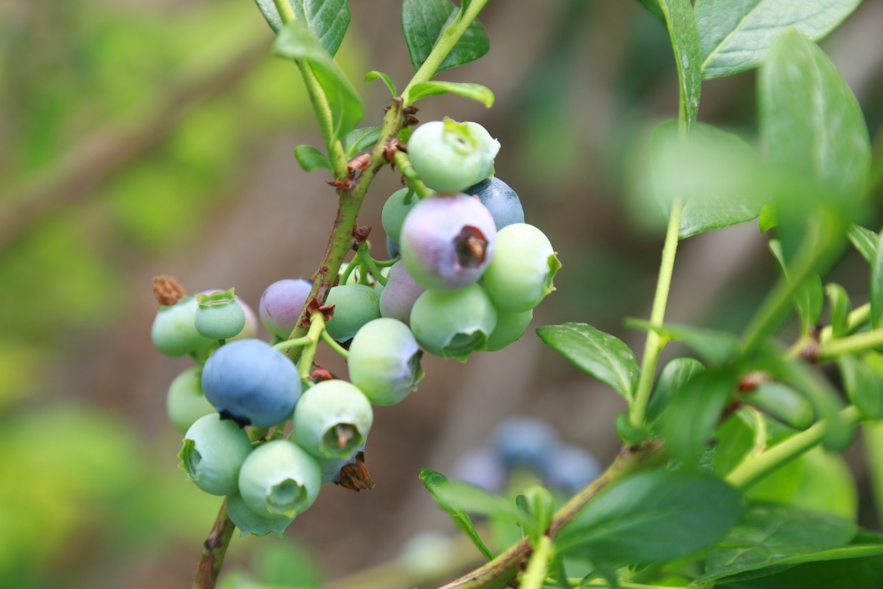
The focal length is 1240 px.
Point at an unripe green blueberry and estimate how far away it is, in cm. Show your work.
Pixel: (453, 322)
Opposite edges: (410, 326), (495, 317)
Apparent size = √((495 − 410)² + (326 − 317)²) = 85 px
True size ≈ 1.2 cm
Depth = focal length × true size / apparent size = 1240 × 1.2 / 85 = 17.5 cm
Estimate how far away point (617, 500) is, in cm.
16.2
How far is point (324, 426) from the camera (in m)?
0.166
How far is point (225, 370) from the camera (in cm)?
16.9
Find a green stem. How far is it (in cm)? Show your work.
Pixel: (658, 317)
Opposite edges: (637, 425), (679, 199)
Apparent size = √((679 − 637)² + (425 − 199)²) = 230 px
True size ≈ 3.4 cm
Depth = focal length × true size / apparent size = 1240 × 3.4 / 230 = 18.3 cm
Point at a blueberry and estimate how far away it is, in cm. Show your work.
Pixel: (252, 383)
Opposite edges: (205, 364), (296, 402)
Apparent size = √((296 − 205)² + (402 − 364)²) = 99 px
True size ≈ 1.3 cm
Depth = focal length × true size / apparent size = 1240 × 1.3 / 99 = 16.3 cm
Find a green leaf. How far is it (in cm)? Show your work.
Pixel: (652, 518)
Opposite edges: (555, 539), (741, 499)
Apparent size = √((741 − 555)² + (539 − 499)²) = 190 px
True size ≈ 2.5 cm
Depth = focal length × true size / apparent size = 1240 × 2.5 / 190 = 16.3 cm
